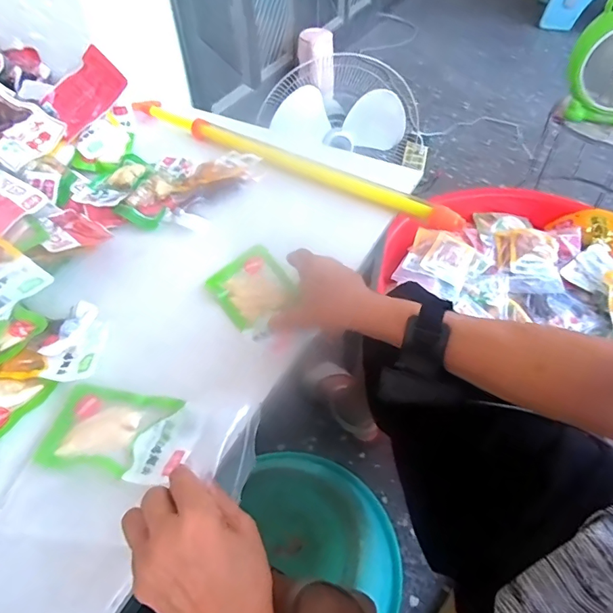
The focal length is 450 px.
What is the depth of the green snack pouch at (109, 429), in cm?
41.2
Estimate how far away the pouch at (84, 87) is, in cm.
69.1
